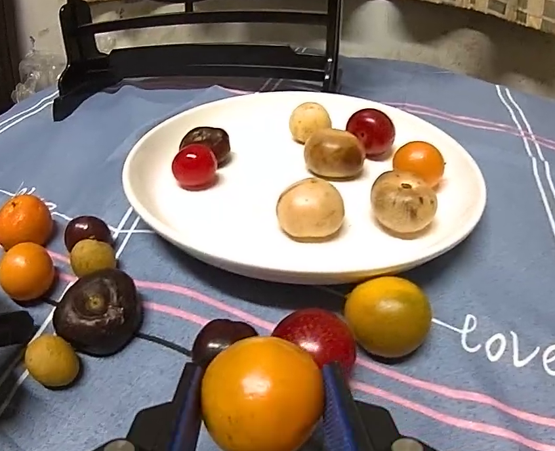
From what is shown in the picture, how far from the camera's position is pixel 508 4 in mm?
675

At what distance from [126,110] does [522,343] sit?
17.03 inches

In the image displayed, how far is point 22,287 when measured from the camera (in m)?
0.199

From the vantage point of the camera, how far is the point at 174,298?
21.2 centimetres

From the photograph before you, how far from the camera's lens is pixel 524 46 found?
826 millimetres

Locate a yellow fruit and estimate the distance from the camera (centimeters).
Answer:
(387, 316), 17.2 centimeters

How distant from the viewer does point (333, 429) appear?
9.4 cm

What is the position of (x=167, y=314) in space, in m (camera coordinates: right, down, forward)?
(-0.058, 0.046, 0.204)

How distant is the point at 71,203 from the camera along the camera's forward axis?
11.48 inches

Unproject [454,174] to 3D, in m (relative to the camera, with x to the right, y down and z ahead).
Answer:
(0.134, -0.041, 0.284)

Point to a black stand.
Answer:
(199, 60)

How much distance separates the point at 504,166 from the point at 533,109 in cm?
19.3

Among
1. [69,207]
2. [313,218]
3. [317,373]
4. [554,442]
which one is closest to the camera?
[317,373]

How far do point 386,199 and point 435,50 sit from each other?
2.950ft

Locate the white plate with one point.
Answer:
(458, 220)

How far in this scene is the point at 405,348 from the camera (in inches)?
6.81

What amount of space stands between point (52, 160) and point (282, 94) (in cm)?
23.3

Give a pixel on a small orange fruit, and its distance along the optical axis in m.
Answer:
(262, 398), 0.098 m

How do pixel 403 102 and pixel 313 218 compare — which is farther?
pixel 403 102

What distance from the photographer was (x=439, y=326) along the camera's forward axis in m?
0.195

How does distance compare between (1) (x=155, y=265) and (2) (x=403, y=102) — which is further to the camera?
(2) (x=403, y=102)
